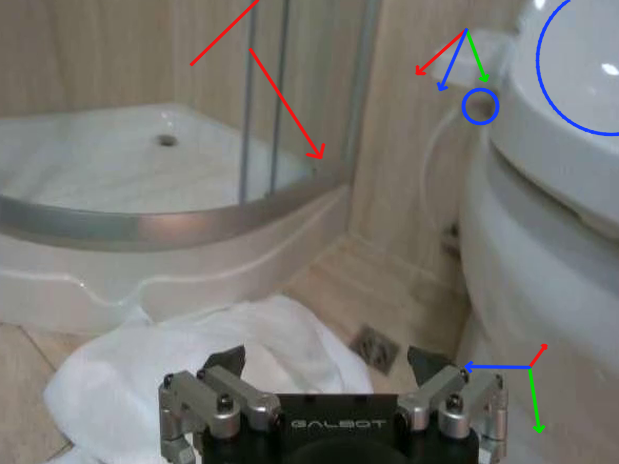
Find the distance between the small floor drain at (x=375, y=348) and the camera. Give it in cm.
80.9

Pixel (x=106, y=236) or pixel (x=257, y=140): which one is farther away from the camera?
pixel (x=257, y=140)

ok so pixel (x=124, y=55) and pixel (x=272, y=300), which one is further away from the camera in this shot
pixel (x=124, y=55)

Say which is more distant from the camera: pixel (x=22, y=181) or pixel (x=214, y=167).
pixel (x=214, y=167)

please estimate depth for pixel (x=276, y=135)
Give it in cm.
77.5

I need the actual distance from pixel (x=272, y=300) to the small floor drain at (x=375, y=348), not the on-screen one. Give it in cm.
26.1

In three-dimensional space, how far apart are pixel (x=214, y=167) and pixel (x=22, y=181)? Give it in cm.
51.7

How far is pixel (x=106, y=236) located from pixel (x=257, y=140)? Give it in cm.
33.7

